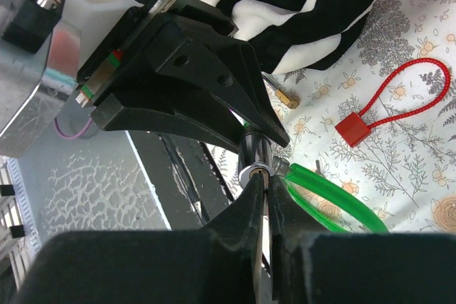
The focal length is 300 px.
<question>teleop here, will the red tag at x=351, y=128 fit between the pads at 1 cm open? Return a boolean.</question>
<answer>False</answer>
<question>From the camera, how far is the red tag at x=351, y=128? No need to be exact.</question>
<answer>Looks like 36 cm.</answer>
